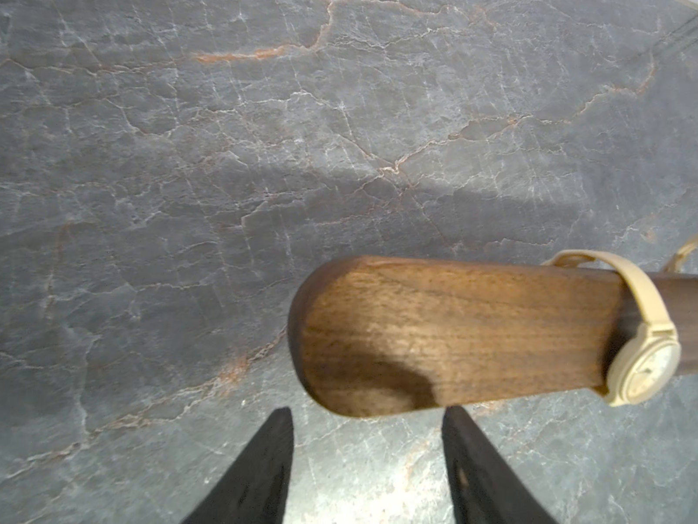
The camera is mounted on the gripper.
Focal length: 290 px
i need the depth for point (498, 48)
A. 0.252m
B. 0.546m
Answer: A. 0.252m
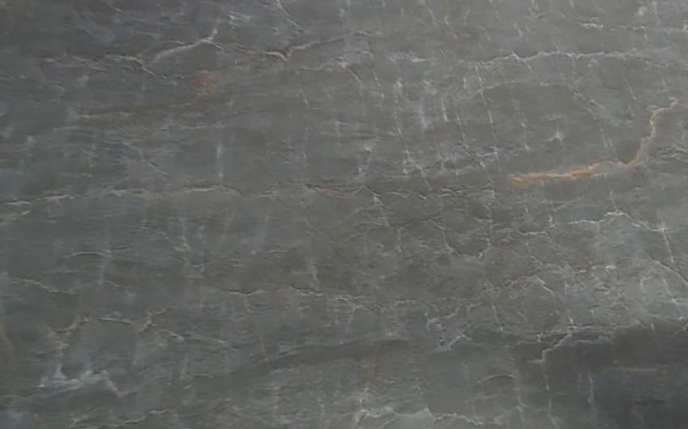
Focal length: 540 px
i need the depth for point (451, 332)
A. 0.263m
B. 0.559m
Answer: A. 0.263m
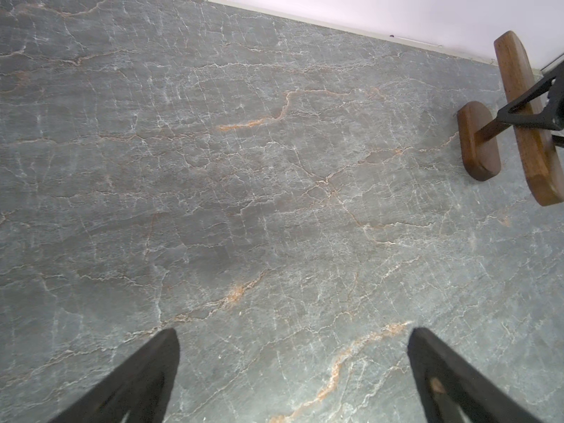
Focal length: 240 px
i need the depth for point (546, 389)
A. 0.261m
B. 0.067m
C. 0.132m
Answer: A. 0.261m
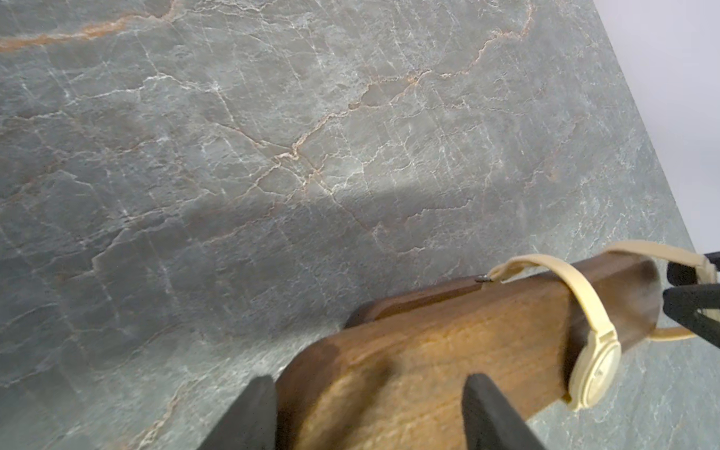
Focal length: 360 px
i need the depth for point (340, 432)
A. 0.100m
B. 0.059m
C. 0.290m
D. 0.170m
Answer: A. 0.100m
